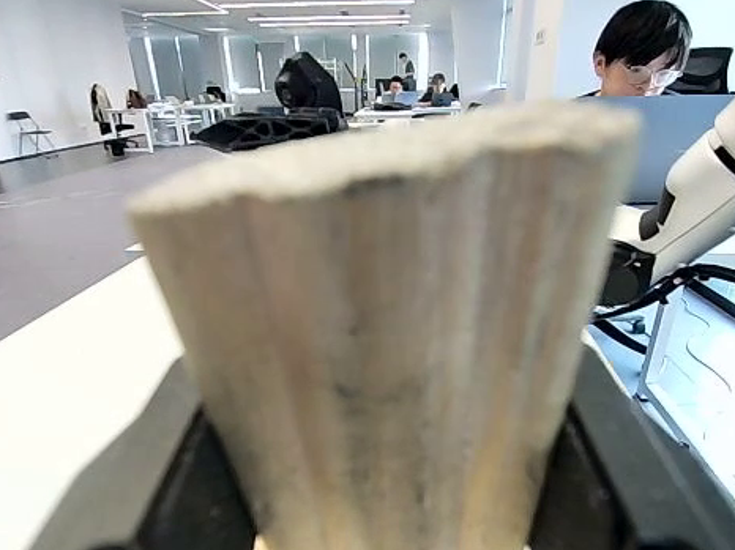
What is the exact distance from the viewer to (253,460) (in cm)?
6.2

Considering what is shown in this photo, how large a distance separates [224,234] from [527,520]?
0.058 m

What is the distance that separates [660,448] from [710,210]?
419 millimetres

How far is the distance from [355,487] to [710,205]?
43.7 cm

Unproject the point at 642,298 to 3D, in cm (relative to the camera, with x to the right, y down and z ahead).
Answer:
(25.4, 2.3, 44.4)

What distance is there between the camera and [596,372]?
0.214 feet

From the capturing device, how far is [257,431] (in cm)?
6.0

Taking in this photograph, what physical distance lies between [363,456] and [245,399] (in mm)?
17

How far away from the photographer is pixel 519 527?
0.068m

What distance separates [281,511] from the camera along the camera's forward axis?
0.216ft

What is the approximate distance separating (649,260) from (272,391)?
17.69 inches

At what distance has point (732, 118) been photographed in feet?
1.215

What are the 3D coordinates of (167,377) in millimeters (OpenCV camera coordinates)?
(-29, 15, 67)

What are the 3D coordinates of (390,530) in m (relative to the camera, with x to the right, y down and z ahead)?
(0.003, 0.035, 0.064)

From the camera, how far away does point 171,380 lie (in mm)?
67

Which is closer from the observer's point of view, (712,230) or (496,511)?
(496,511)

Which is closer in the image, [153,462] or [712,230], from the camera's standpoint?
[153,462]

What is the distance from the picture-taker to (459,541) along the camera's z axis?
0.215ft

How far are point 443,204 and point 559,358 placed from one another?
0.025 metres

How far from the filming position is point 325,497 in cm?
6.2

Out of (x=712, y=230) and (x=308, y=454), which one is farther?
(x=712, y=230)
